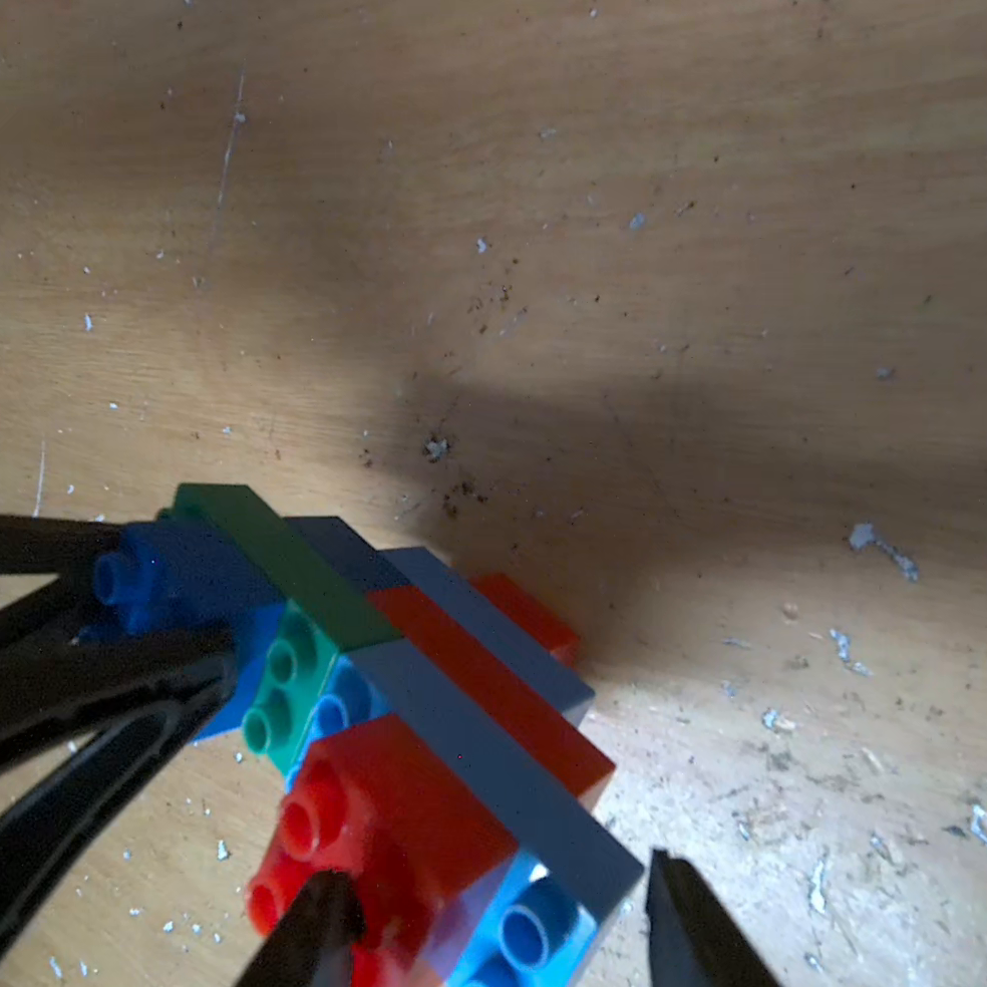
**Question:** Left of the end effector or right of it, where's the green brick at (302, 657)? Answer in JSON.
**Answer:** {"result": "left"}

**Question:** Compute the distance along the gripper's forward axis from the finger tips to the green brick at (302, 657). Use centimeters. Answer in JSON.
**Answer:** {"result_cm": 3.9}

